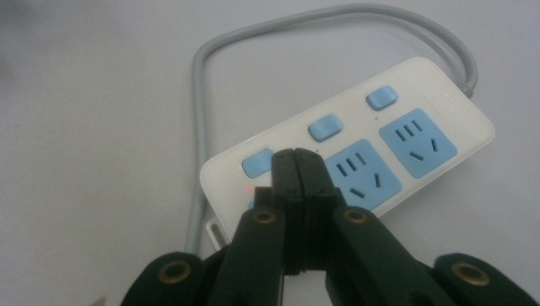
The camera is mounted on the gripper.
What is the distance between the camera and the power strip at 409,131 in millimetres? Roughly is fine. Maybe 159 millimeters.
